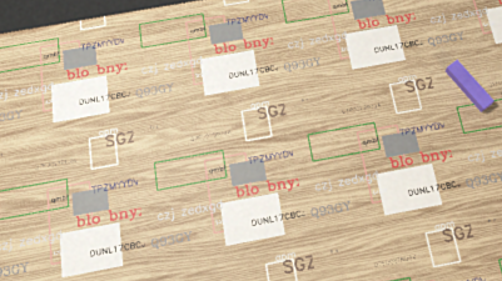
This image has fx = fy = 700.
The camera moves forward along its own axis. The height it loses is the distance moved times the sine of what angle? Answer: 73 deg.
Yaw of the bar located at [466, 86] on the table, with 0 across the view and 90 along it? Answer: 55 deg.
